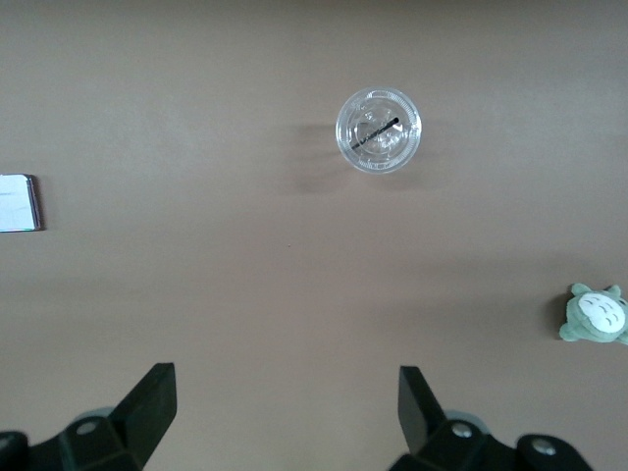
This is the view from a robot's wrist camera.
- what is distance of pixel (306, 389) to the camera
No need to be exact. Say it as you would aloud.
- Six hundred thirty-eight millimetres.
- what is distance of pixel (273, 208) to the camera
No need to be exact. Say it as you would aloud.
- Five hundred ninety-two millimetres.
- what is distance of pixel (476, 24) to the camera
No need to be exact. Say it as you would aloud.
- Five hundred forty-nine millimetres.
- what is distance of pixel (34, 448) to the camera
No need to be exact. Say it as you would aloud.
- One hundred five millimetres.
